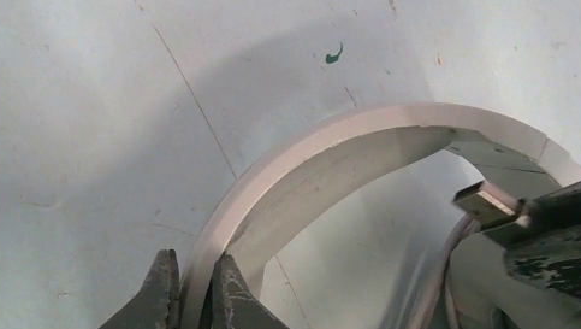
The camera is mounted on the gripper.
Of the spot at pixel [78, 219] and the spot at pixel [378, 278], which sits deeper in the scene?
the spot at pixel [378, 278]
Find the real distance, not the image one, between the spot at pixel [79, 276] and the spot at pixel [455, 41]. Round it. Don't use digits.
eight inches
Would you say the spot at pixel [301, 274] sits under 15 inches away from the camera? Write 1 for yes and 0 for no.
1
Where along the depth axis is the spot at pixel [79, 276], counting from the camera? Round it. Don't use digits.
six inches
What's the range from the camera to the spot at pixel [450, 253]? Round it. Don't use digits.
nine inches
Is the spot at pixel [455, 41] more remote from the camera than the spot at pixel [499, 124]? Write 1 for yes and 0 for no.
1
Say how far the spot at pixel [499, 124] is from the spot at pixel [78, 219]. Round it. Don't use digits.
five inches
